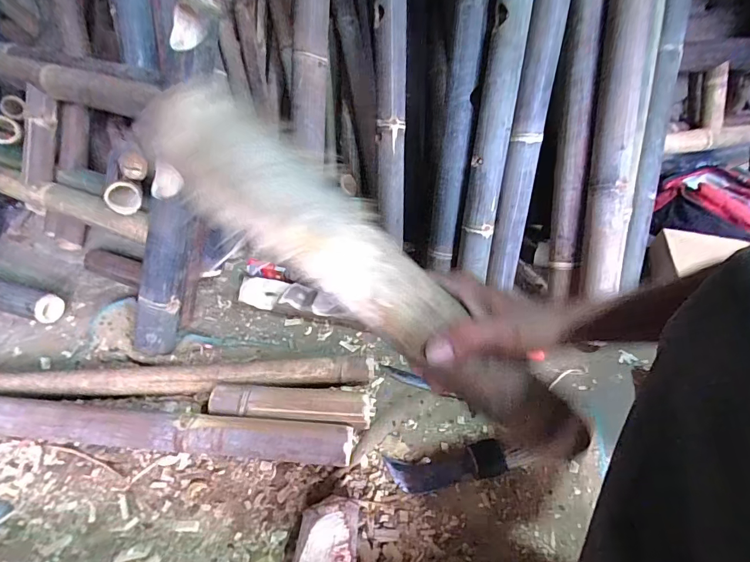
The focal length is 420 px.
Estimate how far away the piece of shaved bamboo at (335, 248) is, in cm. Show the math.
Edge pixels: (144, 110), (591, 438)
True size ~ 42.7 cm
Size in pixels = sqrt((591 - 144)**2 + (438 - 110)**2) = 554 px
Depth = focal length * true size / size in pixels = 420 * 42.7 / 554 = 32.4 cm
